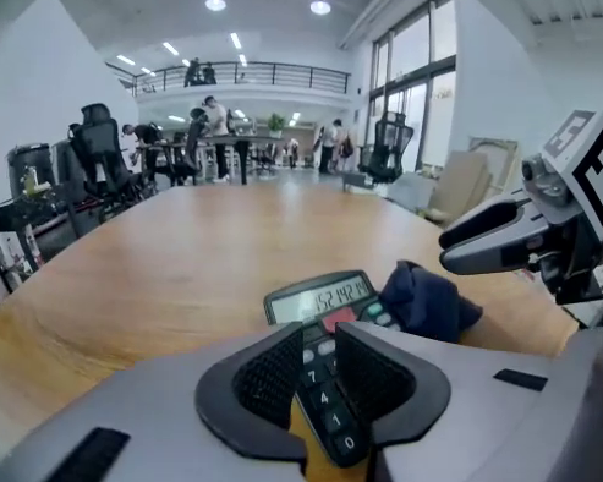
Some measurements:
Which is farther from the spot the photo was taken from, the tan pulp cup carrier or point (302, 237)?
I can't see the tan pulp cup carrier here.

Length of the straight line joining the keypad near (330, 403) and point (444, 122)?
~4.03 meters.

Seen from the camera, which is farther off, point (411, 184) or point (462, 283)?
Point (411, 184).

